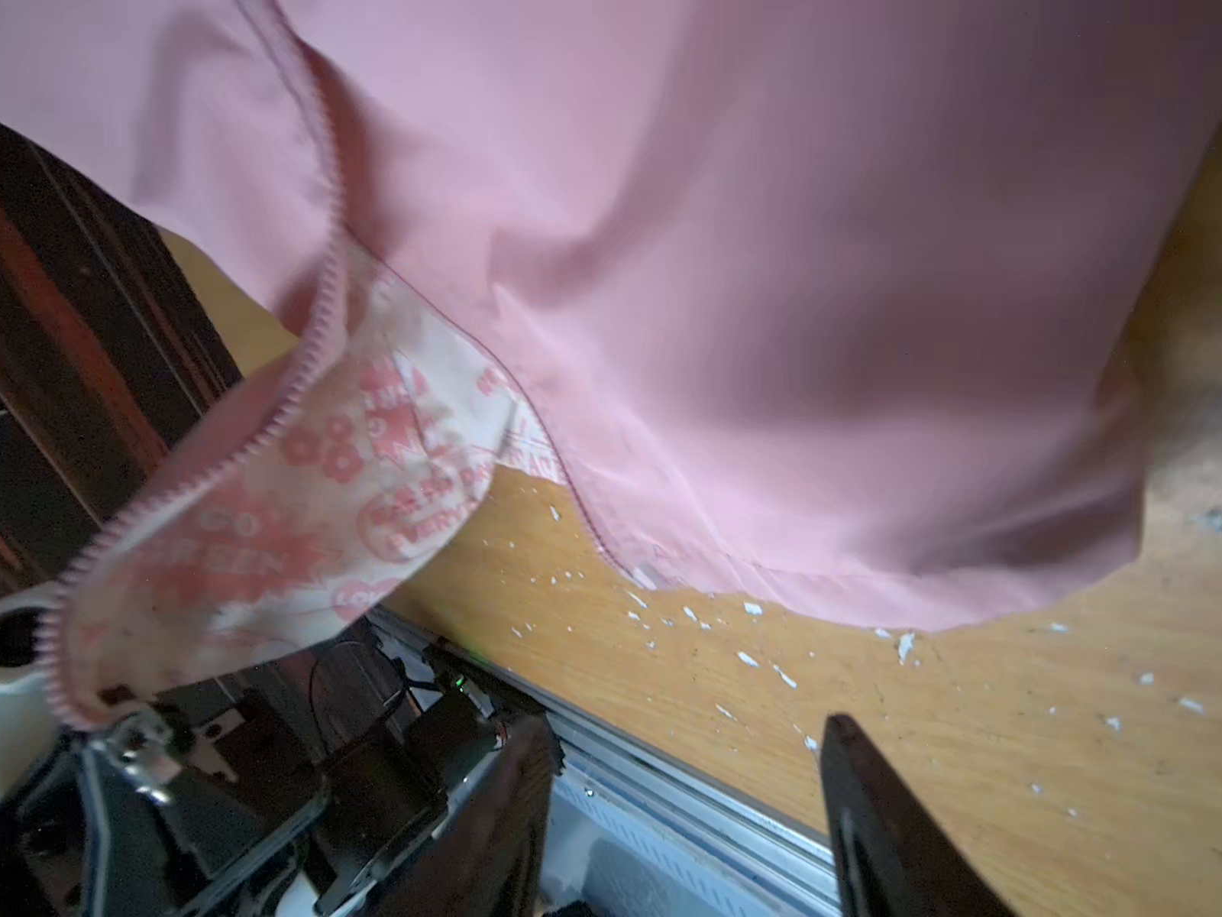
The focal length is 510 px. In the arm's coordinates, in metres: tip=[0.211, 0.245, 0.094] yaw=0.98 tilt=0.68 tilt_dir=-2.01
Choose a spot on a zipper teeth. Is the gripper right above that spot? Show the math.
Zipper teeth: at (316, 345)
Spot straight below the gripper: (802, 572)
Offset right in the picture ≈ -0.135 m
Offset up in the picture ≈ 0.040 m
Picture right, in the arm's axes = (cos(yaw), sin(yaw)) = (cos(0.98), sin(0.98)) = (0.557, 0.830)
Picture up, in the arm's axes = (-sin(yaw), cos(yaw)) = (-0.830, 0.557)
Move = offset right × picture right + offset up × picture up = -0.135 × (0.557, 0.830) + 0.040 × (-0.830, 0.557) = (-0.108, -0.090) m
Goal = tip + move = (0.211, 0.245) + (-0.108, -0.090) = (0.103, 0.155) m
Length of the move = √((-0.108)² + (-0.090)²) = 0.141 m
Lined up (within 0.02 m)? 0.141 ≥ 0.02, so no
